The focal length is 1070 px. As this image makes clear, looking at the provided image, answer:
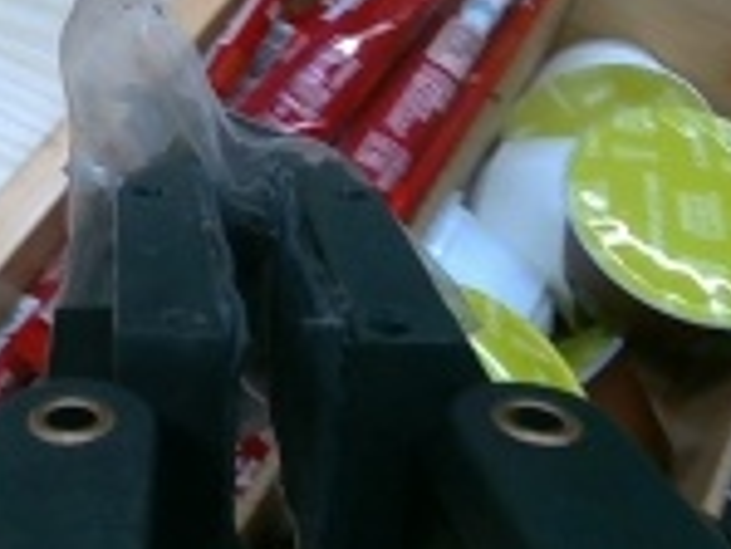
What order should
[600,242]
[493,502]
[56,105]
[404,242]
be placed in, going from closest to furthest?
[493,502] < [404,242] < [600,242] < [56,105]

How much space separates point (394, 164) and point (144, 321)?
166 mm

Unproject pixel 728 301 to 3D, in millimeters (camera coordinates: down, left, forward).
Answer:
(4, -67, 223)

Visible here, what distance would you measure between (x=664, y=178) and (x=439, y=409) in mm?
164

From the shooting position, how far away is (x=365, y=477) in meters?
0.083

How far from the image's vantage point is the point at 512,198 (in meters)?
0.270

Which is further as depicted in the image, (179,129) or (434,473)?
(179,129)

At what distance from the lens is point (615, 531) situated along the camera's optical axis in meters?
0.067

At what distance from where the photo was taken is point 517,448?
0.241 feet

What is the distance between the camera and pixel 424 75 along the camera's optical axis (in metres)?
0.255

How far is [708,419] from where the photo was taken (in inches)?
9.28

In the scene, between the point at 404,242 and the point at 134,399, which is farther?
the point at 404,242

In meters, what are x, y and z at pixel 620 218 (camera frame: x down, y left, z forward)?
(-0.012, -0.049, 0.227)

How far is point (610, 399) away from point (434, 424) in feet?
0.538

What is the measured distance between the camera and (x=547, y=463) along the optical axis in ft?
0.237

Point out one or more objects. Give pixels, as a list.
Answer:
- small clear sachet (125, 85)

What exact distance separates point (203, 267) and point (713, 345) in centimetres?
16.5

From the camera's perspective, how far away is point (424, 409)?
82mm
